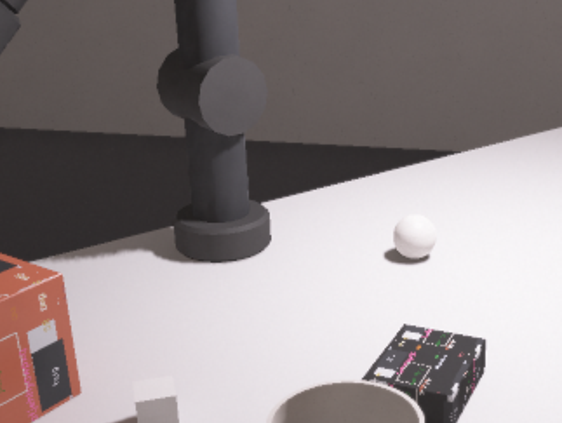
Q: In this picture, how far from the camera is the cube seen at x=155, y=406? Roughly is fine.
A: 0.61 meters
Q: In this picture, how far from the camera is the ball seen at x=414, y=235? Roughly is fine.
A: 0.84 meters
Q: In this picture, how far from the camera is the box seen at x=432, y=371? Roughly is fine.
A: 0.61 meters
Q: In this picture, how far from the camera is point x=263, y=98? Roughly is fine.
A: 0.85 meters
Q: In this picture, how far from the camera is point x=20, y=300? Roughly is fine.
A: 0.61 meters
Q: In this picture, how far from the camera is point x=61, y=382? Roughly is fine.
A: 0.65 meters
